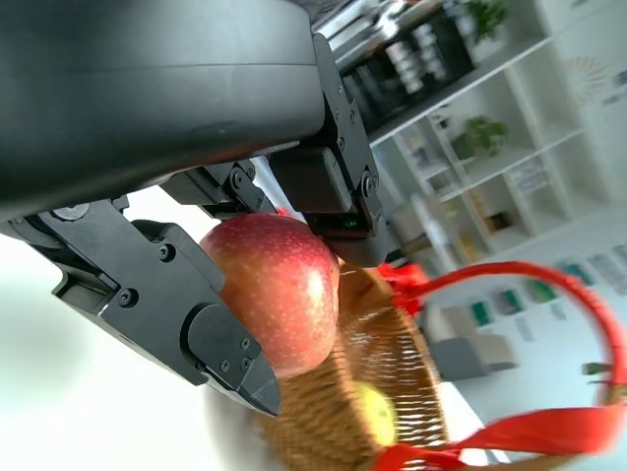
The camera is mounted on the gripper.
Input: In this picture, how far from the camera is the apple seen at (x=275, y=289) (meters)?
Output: 0.136
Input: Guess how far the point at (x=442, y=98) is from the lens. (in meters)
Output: 3.347
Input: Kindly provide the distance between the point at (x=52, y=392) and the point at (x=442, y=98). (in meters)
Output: 3.629
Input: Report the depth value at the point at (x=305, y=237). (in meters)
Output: 0.154
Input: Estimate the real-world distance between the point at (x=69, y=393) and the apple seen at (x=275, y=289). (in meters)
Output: 0.123
